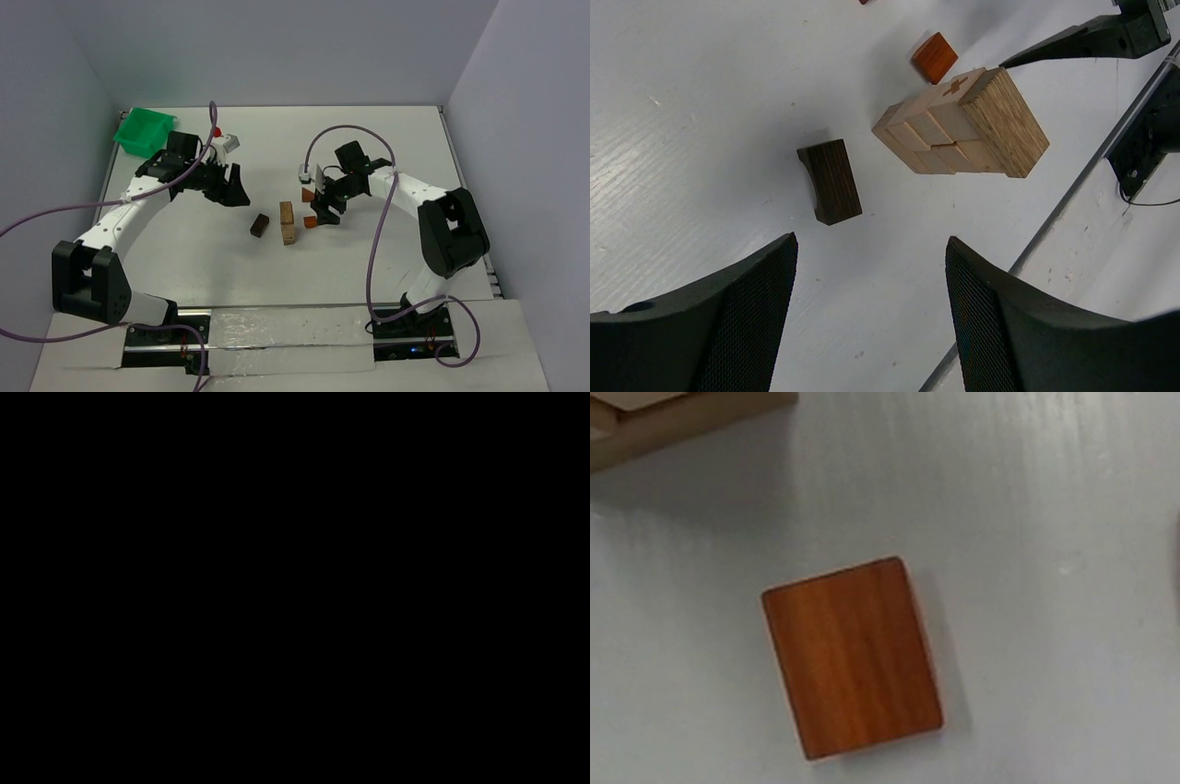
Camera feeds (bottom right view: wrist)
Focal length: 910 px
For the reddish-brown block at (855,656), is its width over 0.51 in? Yes
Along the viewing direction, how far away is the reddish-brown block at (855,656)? About 7.2 in.
